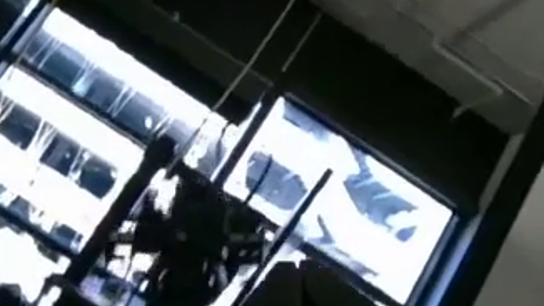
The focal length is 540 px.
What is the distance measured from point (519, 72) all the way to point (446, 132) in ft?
2.080

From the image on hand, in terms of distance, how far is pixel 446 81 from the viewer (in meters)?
3.482

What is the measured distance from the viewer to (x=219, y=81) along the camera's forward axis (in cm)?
347.9

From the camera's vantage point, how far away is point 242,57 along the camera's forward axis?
137.30 inches

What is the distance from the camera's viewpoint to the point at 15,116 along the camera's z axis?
337.0 cm

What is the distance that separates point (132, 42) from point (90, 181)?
0.922 m

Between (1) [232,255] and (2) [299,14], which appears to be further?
(2) [299,14]

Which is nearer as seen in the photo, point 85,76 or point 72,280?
point 72,280

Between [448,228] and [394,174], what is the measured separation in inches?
19.79

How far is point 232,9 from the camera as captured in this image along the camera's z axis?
352.9 centimetres

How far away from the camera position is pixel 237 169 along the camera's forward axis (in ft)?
11.310

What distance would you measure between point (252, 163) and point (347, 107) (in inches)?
27.77

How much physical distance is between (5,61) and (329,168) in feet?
7.142

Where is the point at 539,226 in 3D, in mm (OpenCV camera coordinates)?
(1598, 445, 3294)

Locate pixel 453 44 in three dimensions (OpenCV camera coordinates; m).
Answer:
(1.027, -0.615, 3.189)

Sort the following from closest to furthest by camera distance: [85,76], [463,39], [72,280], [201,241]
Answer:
[201,241] → [72,280] → [463,39] → [85,76]

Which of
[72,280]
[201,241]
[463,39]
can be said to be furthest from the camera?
[463,39]

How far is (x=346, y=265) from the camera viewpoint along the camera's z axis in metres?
3.468

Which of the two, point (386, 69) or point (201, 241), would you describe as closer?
point (201, 241)

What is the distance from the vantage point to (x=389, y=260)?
3.525 metres

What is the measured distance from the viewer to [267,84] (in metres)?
3.492

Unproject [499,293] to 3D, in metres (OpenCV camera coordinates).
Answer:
(1.329, 0.826, 3.185)

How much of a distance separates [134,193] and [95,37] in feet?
8.281
